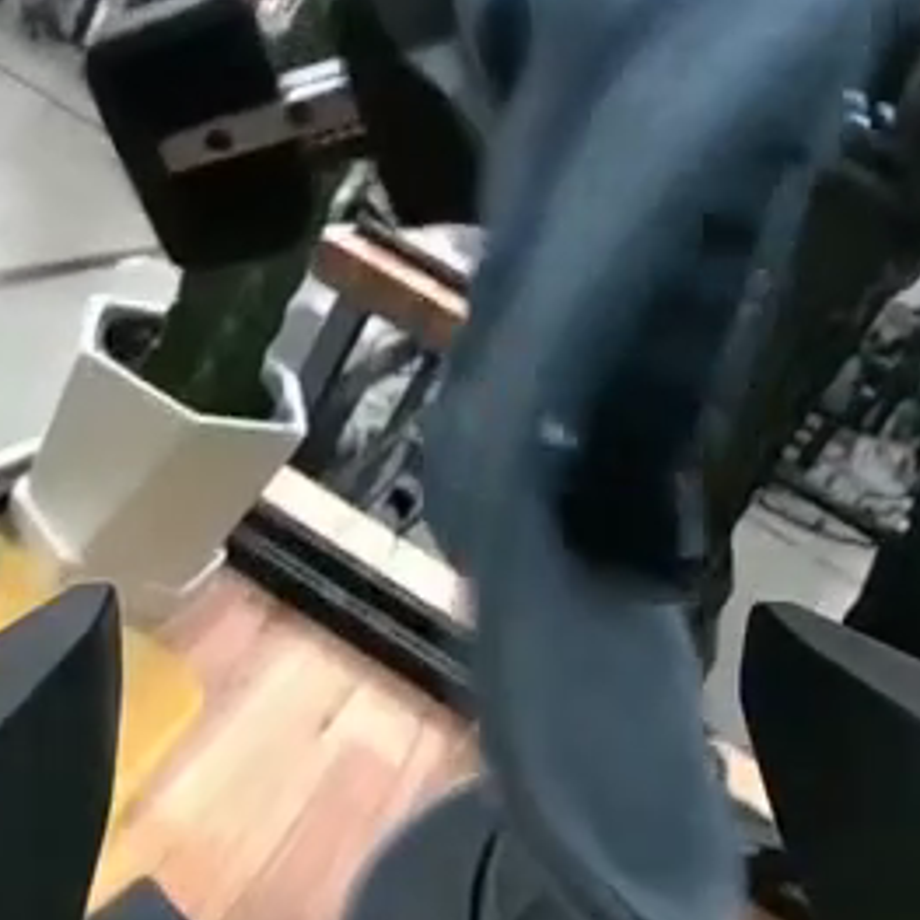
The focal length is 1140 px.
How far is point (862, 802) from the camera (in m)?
0.09
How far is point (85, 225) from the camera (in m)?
4.23
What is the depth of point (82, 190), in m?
4.49
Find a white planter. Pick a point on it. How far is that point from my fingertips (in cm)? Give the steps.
Where the fingertips would meet: pixel (480, 659), depth ≈ 11.0 cm
White planter: pixel (152, 470), depth ≈ 62.0 cm
Ahead = object depth − fingertip depth = 62.0 − 11.0 = 51.0 cm
Right of the fingertips ≈ -13.2 cm
Down from the fingertips ≈ -1.4 cm
Straight-line distance = √(ahead² + right² + down²) = √(51.0² + (-13.2)² + (-1.4)²) = 52.7 cm
